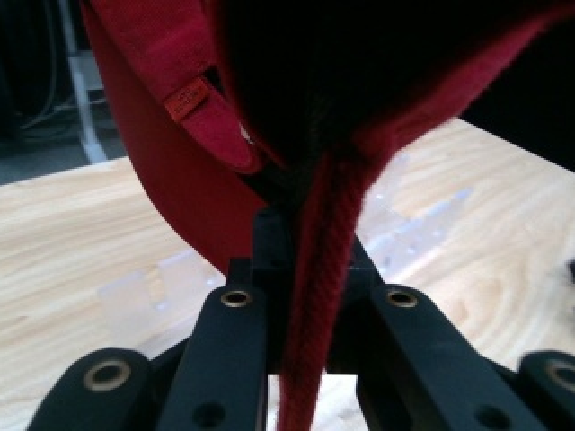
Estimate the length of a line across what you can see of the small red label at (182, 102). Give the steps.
Real size ≈ 1.9 cm
Edge pixels: (168, 112), (207, 86)
Apparent size = sqrt((207 - 168)^2 + (112 - 86)^2) = 47 px
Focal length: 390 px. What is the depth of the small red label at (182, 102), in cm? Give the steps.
Depth = focal length * real size / apparent size = 390 * 1.9 / 47 = 15.8 cm
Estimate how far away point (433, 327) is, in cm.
6.7
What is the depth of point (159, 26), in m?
0.146
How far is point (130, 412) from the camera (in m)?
0.051
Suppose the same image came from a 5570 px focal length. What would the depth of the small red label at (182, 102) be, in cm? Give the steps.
Depth = focal length * real size / apparent size = 5570 * 1.9 / 47 = 225.2 cm
